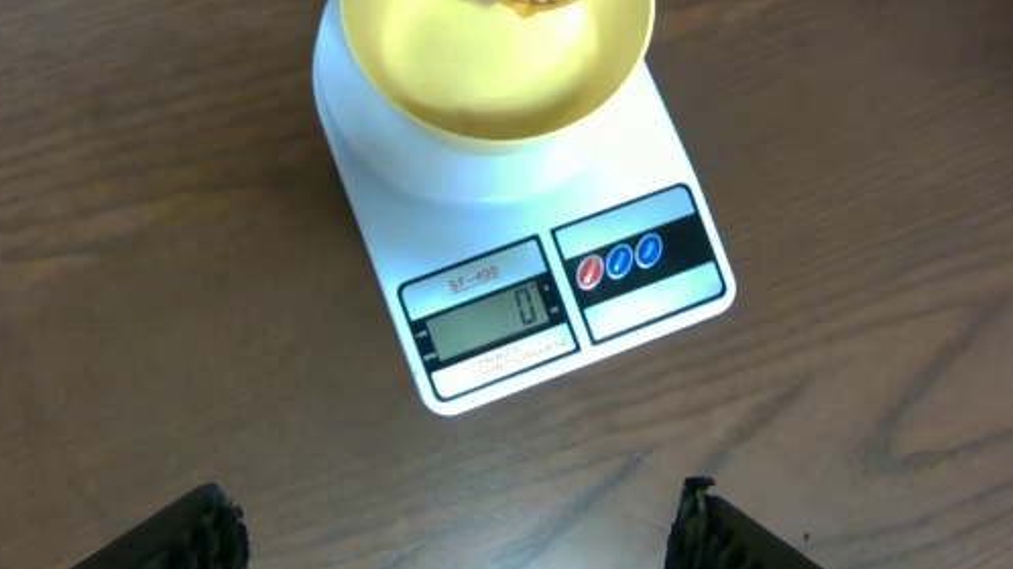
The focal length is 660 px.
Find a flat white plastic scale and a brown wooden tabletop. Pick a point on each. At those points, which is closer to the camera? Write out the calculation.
Flat white plastic scale: at (499, 190), depth ≈ 28.0 cm
Brown wooden tabletop: at (51, 238), depth ≈ 31.4 cm
Compare the depths: 28.0 < 31.4
Closer to the camera: flat white plastic scale
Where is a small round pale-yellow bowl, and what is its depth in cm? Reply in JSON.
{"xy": [479, 84], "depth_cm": 28.1}
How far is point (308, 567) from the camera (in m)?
0.291
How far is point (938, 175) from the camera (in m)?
0.327
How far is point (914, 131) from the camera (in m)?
0.331
